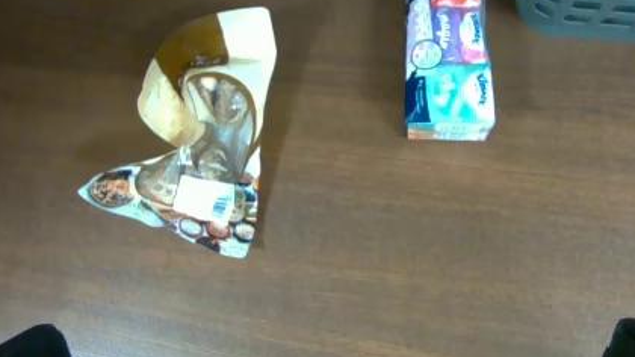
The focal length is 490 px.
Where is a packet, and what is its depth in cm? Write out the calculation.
Location: (185, 191)
Edges: (161, 226), (243, 10)
Size in the image = √((243 - 161)² + (226 - 10)²) = 231 px
True size ≈ 20.0 cm
Depth = focal length · true size / size in the image = 490 · 20.0 / 231 = 42.4 cm
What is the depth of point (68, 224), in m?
0.463
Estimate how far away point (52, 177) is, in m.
0.476
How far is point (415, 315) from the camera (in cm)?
41.8
